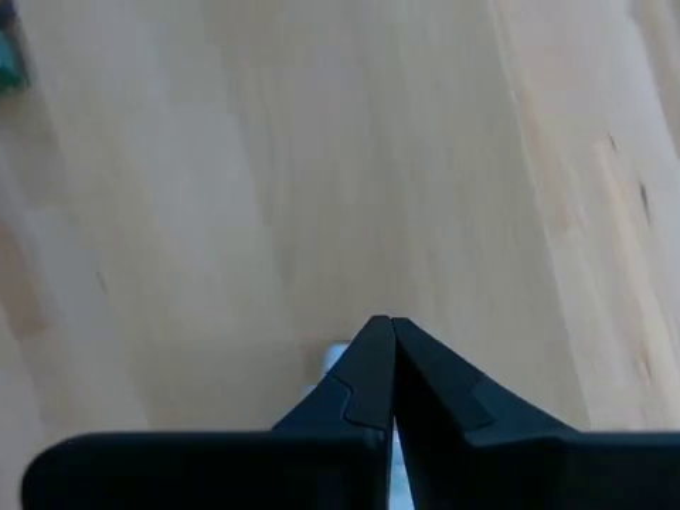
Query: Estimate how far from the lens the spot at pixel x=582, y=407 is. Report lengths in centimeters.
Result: 21.0 cm
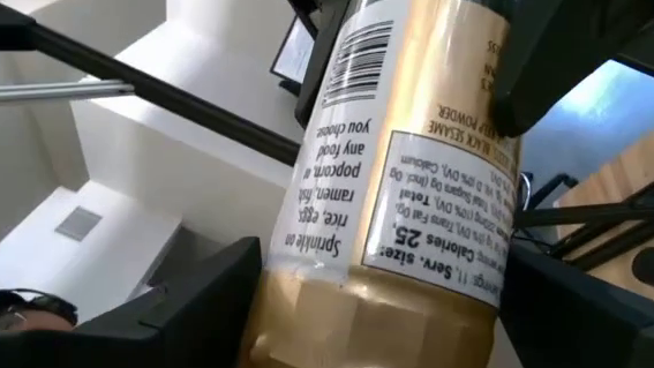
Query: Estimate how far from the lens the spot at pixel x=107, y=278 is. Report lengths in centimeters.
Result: 314.3 cm
